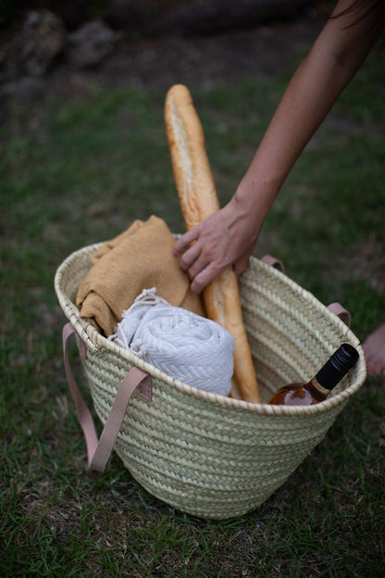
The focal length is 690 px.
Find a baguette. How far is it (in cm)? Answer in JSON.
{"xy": [192, 215], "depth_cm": 119.1}
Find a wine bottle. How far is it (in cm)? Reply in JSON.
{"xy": [318, 380], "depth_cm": 95.6}
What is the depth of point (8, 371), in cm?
127.8
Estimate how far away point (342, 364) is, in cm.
92.1
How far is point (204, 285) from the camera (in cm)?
113.5
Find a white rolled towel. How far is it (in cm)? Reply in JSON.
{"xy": [179, 343], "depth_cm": 95.5}
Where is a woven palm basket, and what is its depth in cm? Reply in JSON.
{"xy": [221, 427], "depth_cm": 91.5}
